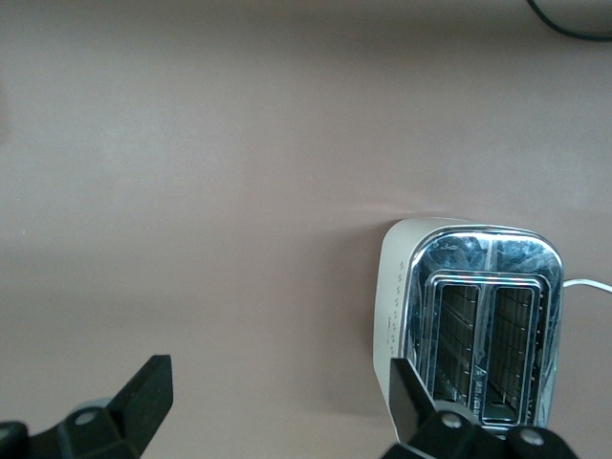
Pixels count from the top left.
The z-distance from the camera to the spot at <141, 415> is 121mm.
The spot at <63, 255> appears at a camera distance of 538mm.
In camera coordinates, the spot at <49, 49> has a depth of 511mm.
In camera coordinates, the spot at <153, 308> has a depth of 544mm.
